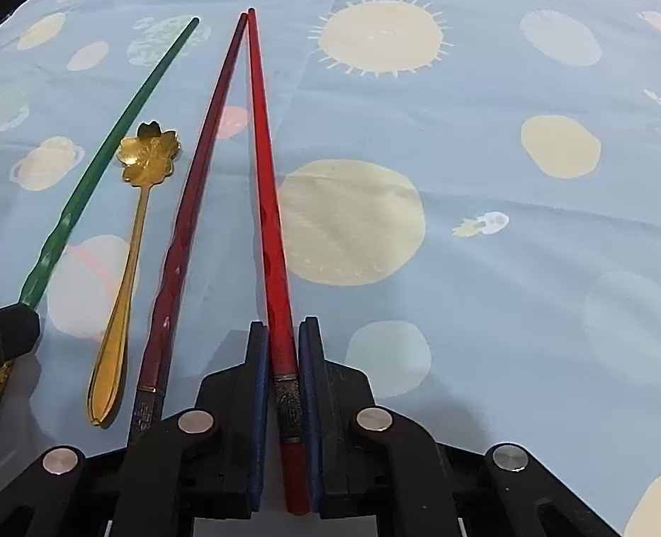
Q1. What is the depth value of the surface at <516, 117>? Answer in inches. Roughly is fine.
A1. About 6 inches

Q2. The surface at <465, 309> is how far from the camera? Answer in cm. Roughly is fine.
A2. About 13 centimetres

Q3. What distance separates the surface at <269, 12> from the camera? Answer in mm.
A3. About 214 millimetres

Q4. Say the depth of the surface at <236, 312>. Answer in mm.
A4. About 137 millimetres

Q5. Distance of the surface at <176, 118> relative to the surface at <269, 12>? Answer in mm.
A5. About 91 millimetres

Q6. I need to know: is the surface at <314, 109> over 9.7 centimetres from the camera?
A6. Yes

